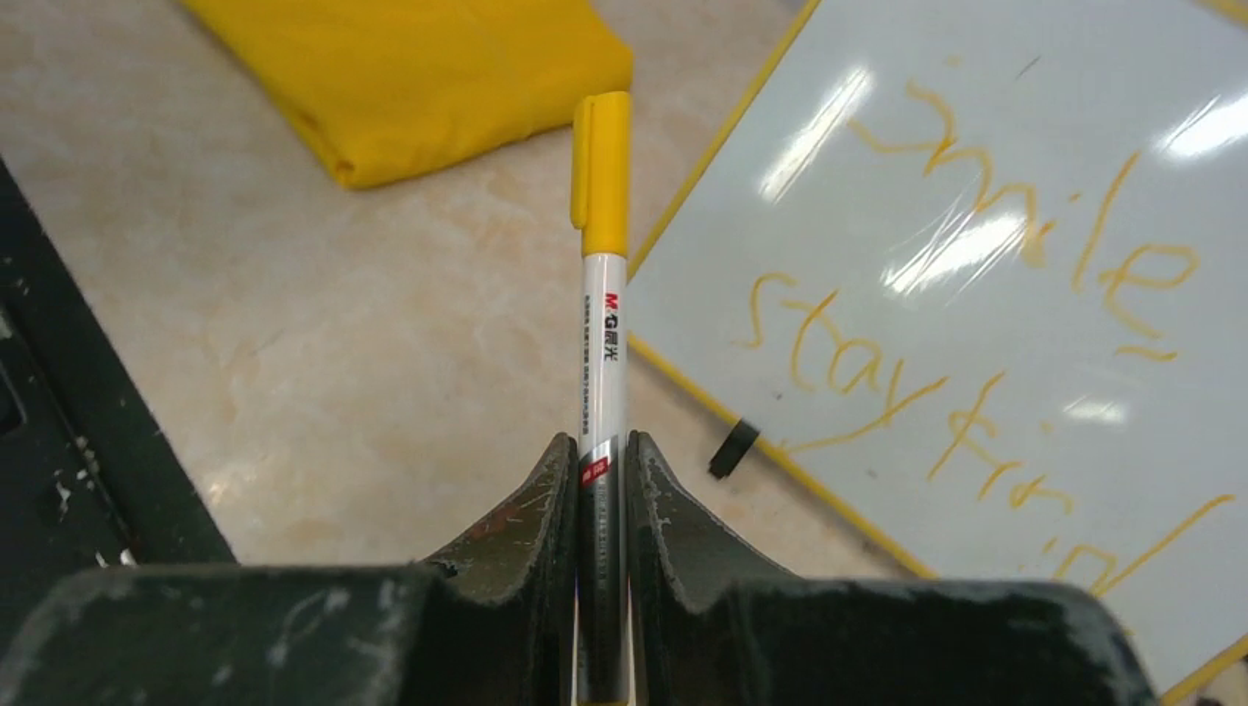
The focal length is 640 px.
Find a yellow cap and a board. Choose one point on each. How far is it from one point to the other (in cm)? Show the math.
Yellow cap: at (599, 124), depth ~ 14.5 cm
Board: at (938, 290), depth ~ 31.2 cm
Gap in the image plane ~ 16.2 cm
Depth gap = 31.2 - 14.5 = 16.7 cm
Total distance = sqrt(gap in the image plane**2 + depth gap**2) = sqrt(16.2**2 + 16.7**2) = 23.3 cm
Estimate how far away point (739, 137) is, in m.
0.33
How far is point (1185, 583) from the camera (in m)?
0.29
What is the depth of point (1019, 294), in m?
0.30
